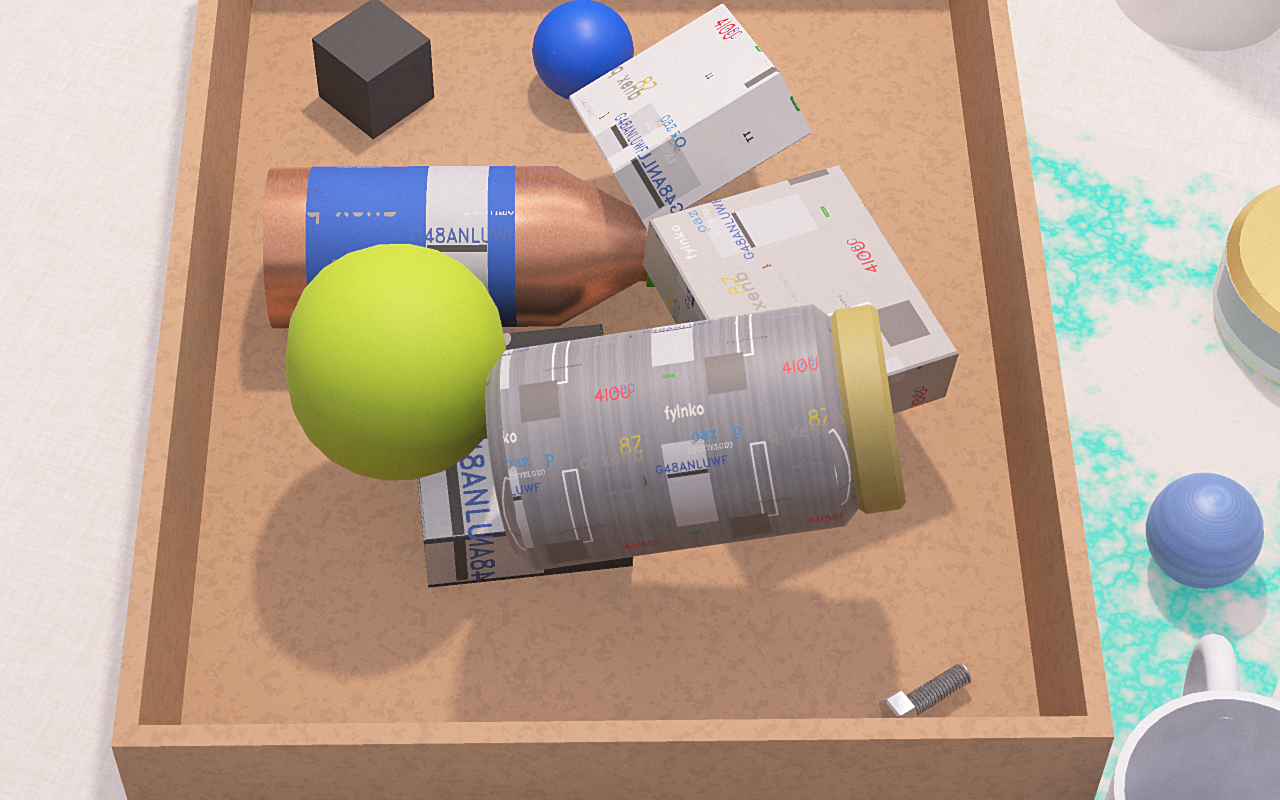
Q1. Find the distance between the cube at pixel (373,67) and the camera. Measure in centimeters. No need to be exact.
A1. About 100 centimeters

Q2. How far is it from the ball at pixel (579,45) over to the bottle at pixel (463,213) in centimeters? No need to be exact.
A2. About 11 centimeters

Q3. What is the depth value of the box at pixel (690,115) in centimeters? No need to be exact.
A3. About 92 centimeters

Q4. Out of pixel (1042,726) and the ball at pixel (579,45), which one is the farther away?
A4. The ball at pixel (579,45)

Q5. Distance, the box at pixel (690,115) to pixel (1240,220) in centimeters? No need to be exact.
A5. About 21 centimeters

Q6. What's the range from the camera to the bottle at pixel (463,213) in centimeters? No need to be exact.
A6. About 92 centimeters

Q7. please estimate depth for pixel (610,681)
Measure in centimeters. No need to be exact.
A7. About 87 centimeters

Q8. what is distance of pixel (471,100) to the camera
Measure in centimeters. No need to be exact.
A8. About 103 centimeters

